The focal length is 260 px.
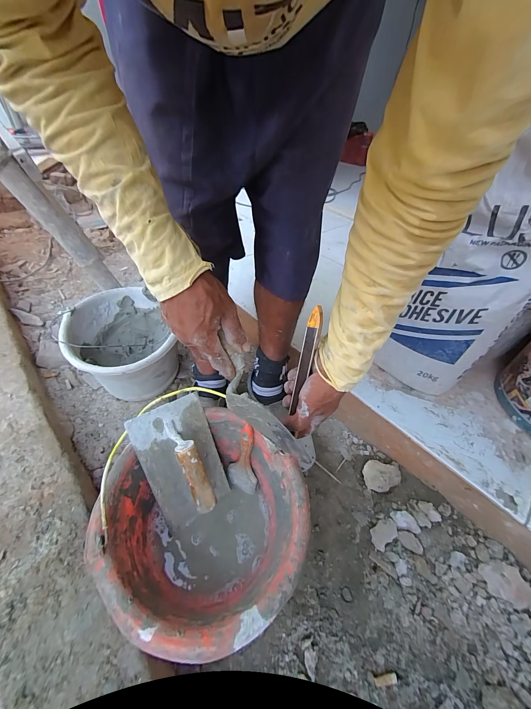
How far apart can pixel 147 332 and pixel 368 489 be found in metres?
0.681

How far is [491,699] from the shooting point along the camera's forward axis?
1.237 feet

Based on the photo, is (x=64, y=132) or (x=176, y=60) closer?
(x=64, y=132)

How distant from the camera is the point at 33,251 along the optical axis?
3.666ft

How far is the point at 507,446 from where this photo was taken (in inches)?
20.94

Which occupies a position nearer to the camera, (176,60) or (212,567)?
(176,60)

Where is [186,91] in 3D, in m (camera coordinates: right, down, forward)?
(-0.099, -0.329, 0.331)

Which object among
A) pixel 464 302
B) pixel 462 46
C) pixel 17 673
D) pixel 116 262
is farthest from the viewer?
pixel 116 262

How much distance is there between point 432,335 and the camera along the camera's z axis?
51.0 cm

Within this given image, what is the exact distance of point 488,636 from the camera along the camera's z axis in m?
0.429

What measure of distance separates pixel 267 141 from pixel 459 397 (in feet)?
2.110

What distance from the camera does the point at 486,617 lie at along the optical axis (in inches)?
17.32

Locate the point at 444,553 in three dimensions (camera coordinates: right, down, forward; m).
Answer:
(0.331, 0.367, 0.487)

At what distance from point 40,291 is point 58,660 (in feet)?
3.391

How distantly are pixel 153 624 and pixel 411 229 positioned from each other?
0.468 m

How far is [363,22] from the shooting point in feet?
0.999

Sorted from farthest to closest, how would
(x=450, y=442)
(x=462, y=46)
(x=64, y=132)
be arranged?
(x=450, y=442), (x=64, y=132), (x=462, y=46)

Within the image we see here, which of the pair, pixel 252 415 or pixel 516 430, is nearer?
pixel 252 415

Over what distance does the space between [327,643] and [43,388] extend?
2.528 ft

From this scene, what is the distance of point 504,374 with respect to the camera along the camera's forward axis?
0.612 metres

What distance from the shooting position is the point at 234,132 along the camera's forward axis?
0.364m

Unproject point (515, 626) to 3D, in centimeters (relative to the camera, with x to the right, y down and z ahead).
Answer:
(40.7, 44.2, 42.9)

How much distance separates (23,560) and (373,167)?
2.146 ft
